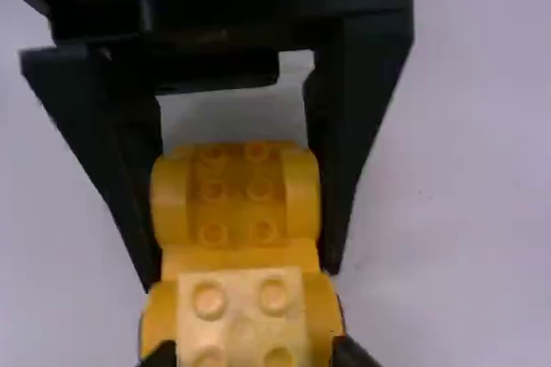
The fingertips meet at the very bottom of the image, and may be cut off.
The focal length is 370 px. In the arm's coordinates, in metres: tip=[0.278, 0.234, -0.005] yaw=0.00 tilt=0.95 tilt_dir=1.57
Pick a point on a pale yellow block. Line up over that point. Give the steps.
Pale yellow block: at (240, 359)
Going straight down, the gripper lands at: (258, 358)
Error right in the picture: about -0.005 m
Error up in the picture: about -0.002 m
Picture right, in the arm's axes = (cos(yaw), sin(yaw)) = (cos(0.00), sin(0.00)) = (1.000, 0.000)
Picture up, in the arm's axes = (-sin(yaw), cos(yaw)) = (0.000, 1.000)
Move = error right * picture right + error up * picture up = -0.005 * (1.000, 0.000) + (-0.002) * (0.000, 1.000) = (-0.005, -0.002) m
Goal = tip + move = (0.278, 0.234) + (-0.005, -0.002) = (0.273, 0.232) m
Distance to move = sqrt((-0.005)^2 + (-0.002)^2) = 0.005 m
Lined up already (within 0.02 m)? 0.005 < 0.02, so yes
